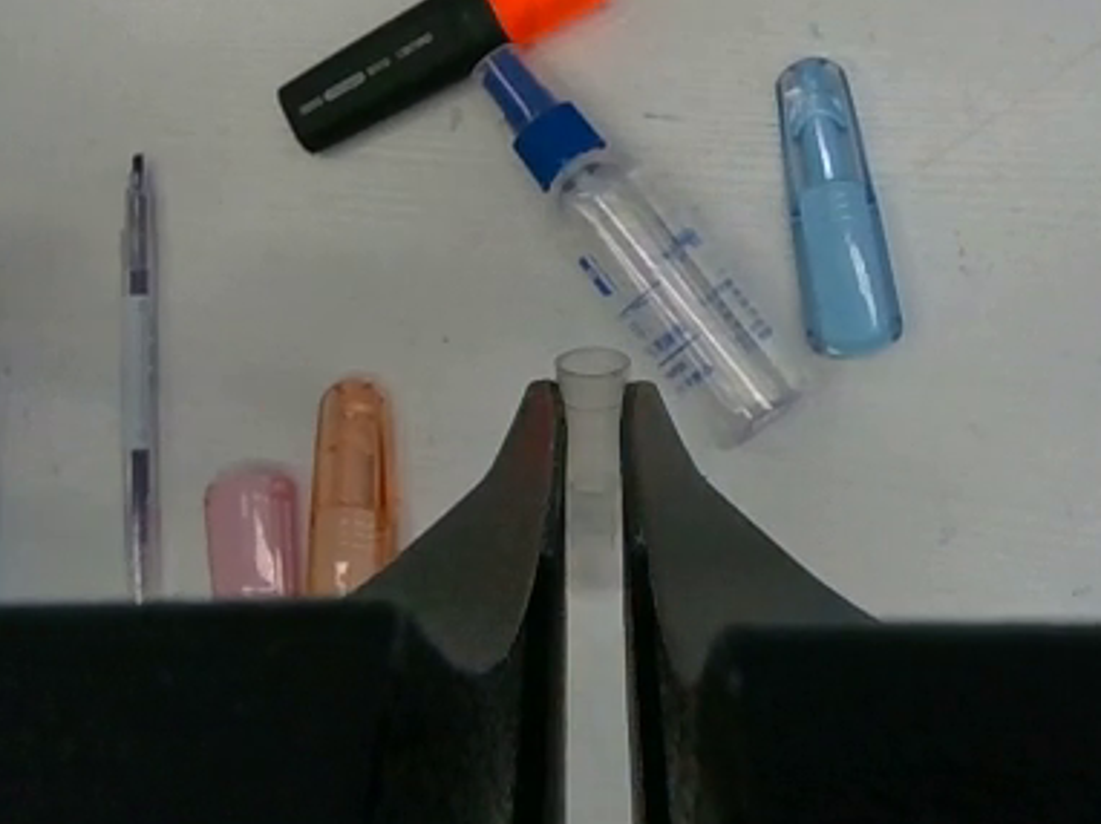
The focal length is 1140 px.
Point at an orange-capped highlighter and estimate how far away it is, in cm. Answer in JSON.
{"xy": [439, 41], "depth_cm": 33.6}
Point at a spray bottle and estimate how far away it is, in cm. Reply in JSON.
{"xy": [647, 257], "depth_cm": 31.5}
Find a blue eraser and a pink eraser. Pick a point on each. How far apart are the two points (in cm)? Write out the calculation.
Blue eraser: at (837, 206), depth ≈ 31.8 cm
Pink eraser: at (252, 531), depth ≈ 34.1 cm
Gap across the image ≈ 19.7 cm
Depth gap = 34.1 − 31.8 = 2.3 cm
Total distance = √(gap across the image² + depth gap²) = √(19.7² + 2.3²) = 19.8 cm
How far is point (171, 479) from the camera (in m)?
0.357
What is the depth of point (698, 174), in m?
0.338
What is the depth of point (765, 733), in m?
0.034
